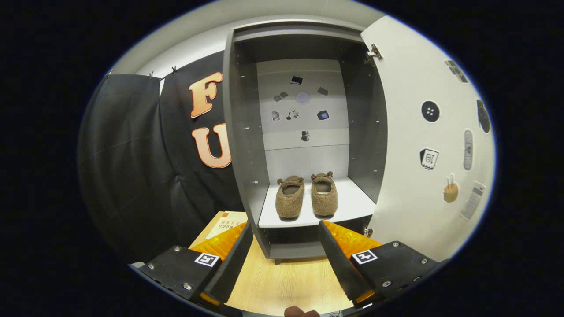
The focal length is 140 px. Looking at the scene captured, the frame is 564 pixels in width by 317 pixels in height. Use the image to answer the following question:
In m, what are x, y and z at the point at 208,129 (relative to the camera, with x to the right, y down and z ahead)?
(-0.427, -0.224, 0.700)

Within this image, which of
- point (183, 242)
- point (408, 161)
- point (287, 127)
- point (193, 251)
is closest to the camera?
point (193, 251)

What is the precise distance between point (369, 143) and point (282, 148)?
0.319m

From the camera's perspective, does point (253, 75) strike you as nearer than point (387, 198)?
No

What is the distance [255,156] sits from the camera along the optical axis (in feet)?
1.333

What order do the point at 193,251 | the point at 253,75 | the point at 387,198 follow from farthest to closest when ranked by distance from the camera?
the point at 253,75 > the point at 387,198 > the point at 193,251

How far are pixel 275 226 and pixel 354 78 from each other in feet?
1.901

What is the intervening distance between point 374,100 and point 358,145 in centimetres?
20.0

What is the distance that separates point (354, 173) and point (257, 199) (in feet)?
1.218

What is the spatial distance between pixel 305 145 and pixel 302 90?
0.254 meters

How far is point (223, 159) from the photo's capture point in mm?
748

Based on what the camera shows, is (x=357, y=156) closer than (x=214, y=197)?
Yes

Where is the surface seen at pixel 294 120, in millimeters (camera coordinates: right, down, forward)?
(32, -189, 523)

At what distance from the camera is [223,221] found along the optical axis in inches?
23.41

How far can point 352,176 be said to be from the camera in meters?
0.528

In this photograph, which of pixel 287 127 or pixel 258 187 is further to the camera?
pixel 287 127

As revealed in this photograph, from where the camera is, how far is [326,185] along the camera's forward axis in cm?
41.5

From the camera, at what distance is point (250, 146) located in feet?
1.169

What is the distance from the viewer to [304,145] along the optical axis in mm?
548

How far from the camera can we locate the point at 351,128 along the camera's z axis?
0.487 meters

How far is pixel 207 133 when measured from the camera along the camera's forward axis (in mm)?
709

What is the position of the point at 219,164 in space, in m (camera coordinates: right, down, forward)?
(-0.373, 0.000, 0.760)

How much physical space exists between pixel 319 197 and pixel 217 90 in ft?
2.564
